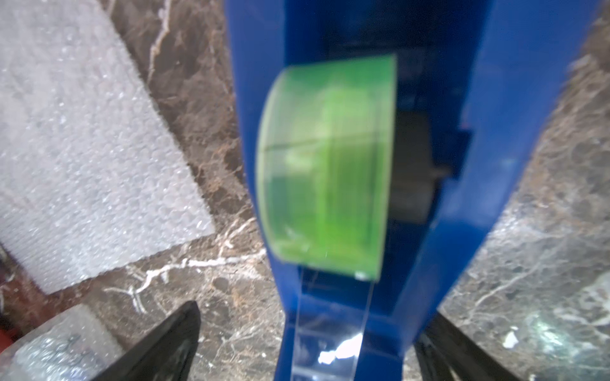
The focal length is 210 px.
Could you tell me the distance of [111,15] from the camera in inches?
4.65

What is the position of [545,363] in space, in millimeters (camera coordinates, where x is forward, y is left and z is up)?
(114, -130, -87)

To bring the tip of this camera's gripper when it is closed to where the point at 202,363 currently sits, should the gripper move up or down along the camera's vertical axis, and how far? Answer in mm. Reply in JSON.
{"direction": "down", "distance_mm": 116}

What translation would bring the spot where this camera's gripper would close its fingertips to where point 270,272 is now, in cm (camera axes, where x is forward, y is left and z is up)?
(5.4, 2.4, -0.4)

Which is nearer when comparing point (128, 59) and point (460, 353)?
point (460, 353)

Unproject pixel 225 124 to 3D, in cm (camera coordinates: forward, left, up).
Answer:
(12.1, 4.4, 3.4)

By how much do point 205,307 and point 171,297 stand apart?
1.41 inches

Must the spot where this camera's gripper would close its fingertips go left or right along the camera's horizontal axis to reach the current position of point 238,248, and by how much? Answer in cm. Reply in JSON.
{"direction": "left", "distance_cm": 4.6}

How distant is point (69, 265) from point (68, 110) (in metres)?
0.17

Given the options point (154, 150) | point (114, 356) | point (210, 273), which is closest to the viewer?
point (154, 150)

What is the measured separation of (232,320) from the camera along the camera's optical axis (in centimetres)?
17.9

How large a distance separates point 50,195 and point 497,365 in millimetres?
315

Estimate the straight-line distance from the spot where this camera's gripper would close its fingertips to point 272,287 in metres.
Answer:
0.06

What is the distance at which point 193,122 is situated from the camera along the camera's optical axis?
12.6 centimetres

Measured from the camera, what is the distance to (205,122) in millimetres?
124

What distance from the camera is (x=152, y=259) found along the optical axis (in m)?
0.18

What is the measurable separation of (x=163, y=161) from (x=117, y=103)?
0.04 meters

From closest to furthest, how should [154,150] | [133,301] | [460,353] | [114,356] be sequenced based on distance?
[460,353]
[154,150]
[133,301]
[114,356]

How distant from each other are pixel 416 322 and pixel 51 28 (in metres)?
0.24

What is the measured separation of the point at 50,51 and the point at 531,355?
13.10 inches

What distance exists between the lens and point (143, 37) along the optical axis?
11.7cm

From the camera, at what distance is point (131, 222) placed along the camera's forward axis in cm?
17.2

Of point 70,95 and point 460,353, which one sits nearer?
point 460,353

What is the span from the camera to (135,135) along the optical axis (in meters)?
0.14

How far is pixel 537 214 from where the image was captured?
0.304 ft

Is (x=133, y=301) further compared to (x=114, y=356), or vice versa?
(x=114, y=356)

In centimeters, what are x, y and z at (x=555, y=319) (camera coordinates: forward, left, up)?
(10.5, -12.5, -6.0)
